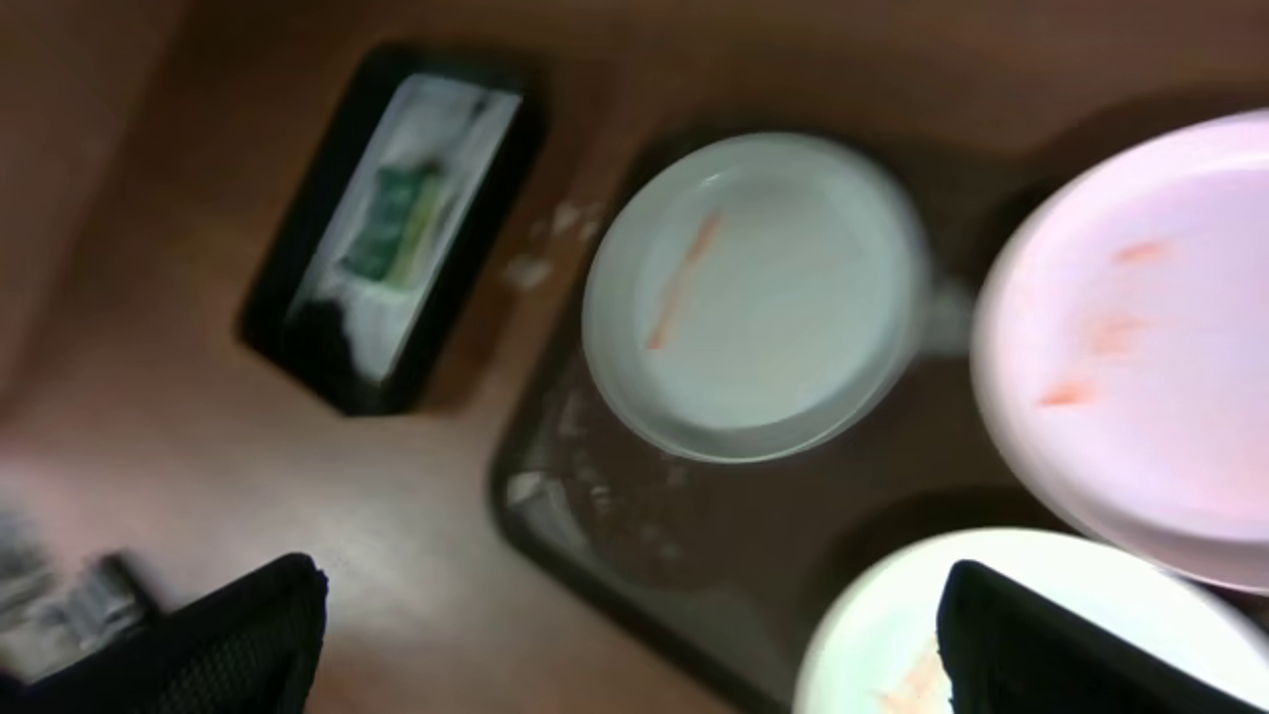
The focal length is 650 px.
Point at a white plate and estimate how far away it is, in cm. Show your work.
Location: (760, 280)
Endpoints: (585, 297), (924, 297)
Size in the image = 924 − 585 = 339 px
Real size ≈ 18.8 cm
Distance from the camera = focal length × real size ÷ size in the image = 650 × 18.8 ÷ 339 = 36.0 cm
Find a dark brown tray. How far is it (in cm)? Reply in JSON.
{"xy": [710, 552], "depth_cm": 34.4}
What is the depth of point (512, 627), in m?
0.391
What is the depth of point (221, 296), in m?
0.620
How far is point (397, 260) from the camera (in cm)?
50.3
